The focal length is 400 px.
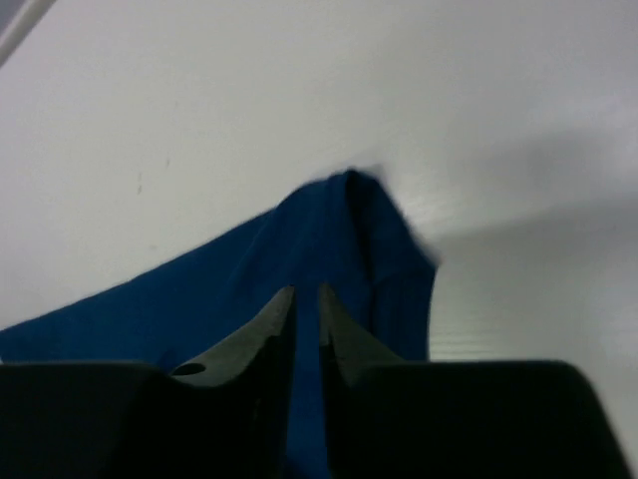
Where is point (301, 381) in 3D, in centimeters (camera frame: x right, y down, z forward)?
(-1.3, 9.2, 26.1)

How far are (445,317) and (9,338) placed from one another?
59.9 centimetres

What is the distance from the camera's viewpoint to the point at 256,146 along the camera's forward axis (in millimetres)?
263

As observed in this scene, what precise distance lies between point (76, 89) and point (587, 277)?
0.426 meters

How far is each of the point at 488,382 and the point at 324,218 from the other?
0.206m

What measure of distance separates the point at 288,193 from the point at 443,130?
103mm

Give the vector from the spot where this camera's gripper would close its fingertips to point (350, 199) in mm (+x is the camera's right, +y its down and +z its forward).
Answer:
(22, -44, 80)

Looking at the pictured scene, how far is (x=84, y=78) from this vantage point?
354 millimetres

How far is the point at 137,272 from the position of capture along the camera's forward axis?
0.356 metres

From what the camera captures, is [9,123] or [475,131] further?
[9,123]

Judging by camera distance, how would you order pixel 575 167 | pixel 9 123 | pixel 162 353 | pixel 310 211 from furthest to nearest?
pixel 9 123
pixel 162 353
pixel 310 211
pixel 575 167

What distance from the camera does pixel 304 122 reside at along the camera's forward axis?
24.2cm

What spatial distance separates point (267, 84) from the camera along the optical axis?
0.825ft

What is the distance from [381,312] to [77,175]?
0.335 m

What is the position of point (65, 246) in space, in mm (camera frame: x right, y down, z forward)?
(-273, 5, 418)

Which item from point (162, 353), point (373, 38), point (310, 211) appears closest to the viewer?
point (373, 38)

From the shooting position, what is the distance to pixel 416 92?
0.204m

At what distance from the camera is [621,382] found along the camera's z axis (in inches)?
6.93

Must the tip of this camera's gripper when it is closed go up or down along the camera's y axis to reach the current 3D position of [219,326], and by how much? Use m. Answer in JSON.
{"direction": "down", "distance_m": 0.046}

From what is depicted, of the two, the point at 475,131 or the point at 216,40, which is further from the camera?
the point at 216,40

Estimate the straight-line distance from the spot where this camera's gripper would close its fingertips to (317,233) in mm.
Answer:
94

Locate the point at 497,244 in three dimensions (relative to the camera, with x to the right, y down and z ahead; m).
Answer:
(0.088, 0.001, 0.195)

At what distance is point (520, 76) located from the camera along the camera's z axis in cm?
17.9

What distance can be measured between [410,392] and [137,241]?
0.360 meters

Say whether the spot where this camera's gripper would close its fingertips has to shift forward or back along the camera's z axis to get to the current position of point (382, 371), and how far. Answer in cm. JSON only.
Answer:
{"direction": "back", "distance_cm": 11.6}

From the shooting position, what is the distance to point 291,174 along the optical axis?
252 millimetres

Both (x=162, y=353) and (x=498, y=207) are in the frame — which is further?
(x=162, y=353)
